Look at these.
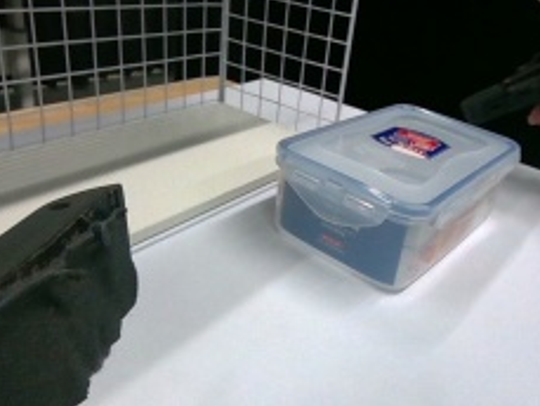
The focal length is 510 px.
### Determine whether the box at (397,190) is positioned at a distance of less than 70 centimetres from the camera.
yes

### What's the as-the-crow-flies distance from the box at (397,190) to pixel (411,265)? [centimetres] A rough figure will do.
5 centimetres

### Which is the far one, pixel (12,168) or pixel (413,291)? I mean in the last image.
pixel (12,168)

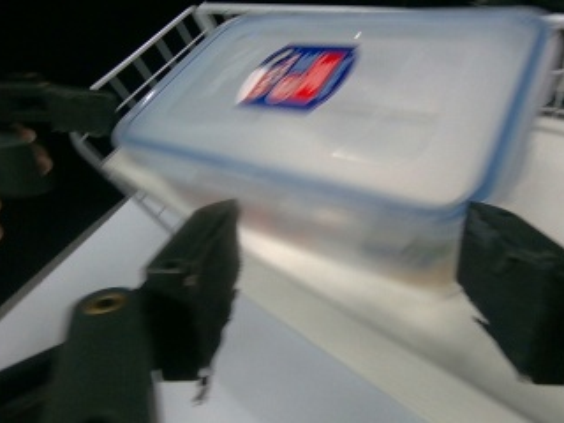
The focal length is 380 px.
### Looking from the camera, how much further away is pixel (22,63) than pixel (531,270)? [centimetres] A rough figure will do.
45 centimetres

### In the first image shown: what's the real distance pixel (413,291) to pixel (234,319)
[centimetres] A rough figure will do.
12 centimetres

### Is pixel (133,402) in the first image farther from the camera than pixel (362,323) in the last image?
no

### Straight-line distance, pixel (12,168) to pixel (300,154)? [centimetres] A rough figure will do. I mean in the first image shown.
22 centimetres

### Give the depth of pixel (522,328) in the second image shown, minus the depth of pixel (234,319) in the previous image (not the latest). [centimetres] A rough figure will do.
-22 centimetres

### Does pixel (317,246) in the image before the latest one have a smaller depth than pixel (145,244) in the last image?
yes

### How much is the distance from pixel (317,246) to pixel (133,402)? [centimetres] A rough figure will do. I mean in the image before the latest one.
16 centimetres

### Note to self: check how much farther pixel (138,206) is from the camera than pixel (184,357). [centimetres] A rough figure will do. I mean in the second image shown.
53 centimetres

